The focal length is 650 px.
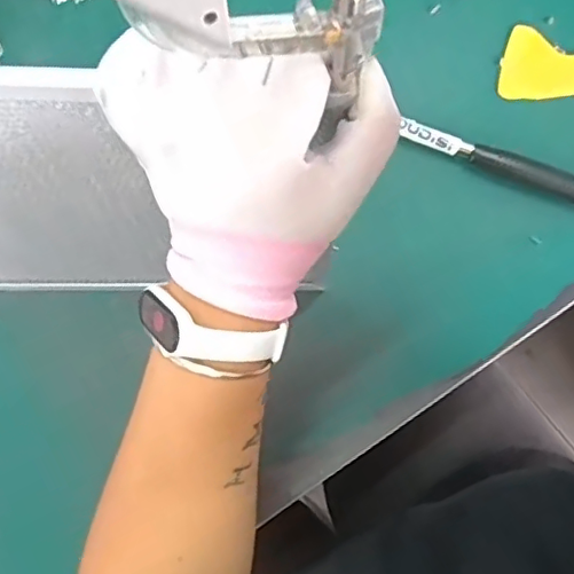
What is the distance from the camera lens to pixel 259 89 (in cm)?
26.1

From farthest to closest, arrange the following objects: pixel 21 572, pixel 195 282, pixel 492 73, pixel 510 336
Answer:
pixel 492 73 → pixel 510 336 → pixel 21 572 → pixel 195 282

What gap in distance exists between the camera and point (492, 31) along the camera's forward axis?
58.4 cm

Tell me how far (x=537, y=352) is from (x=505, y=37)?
809 mm

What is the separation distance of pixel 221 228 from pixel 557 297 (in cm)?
34.4

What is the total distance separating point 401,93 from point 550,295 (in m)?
0.23

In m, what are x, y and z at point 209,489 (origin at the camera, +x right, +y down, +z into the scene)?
(-0.040, 0.103, 0.325)

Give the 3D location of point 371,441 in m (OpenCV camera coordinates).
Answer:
(0.066, 0.120, 0.499)

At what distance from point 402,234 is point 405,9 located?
0.711 ft

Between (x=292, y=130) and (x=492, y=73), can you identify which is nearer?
(x=292, y=130)

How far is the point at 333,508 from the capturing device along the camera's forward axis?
70.8 centimetres

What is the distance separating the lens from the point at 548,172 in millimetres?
530

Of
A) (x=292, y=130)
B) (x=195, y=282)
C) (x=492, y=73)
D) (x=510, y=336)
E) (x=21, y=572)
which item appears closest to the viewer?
(x=292, y=130)

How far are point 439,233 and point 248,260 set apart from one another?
0.922ft

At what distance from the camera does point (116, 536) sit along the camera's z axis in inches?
13.35

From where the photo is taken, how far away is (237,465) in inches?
13.12

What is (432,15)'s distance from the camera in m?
0.59

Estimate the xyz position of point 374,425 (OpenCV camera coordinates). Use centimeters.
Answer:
(6.8, 10.8, 50.2)

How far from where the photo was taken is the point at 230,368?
320 mm

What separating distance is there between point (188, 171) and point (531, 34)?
1.423ft

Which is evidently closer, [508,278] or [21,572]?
[21,572]

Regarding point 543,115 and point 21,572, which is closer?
point 21,572

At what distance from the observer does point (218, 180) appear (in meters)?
0.27
